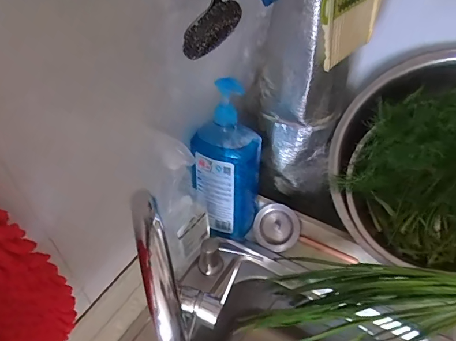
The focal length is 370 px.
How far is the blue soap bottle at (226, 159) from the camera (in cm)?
61.4
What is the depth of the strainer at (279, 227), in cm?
67.9
